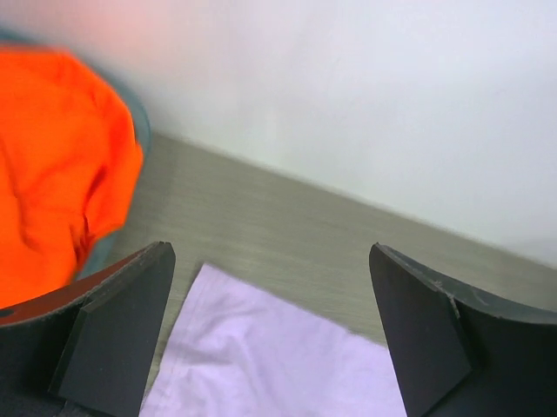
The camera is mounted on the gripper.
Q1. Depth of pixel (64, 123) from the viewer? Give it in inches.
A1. Its depth is about 10.9 in.

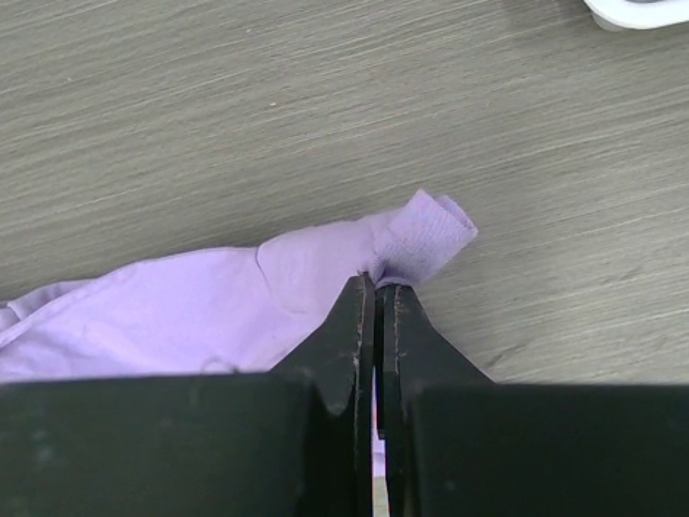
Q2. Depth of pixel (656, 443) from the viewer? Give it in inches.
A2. Its depth is about 1.2 in.

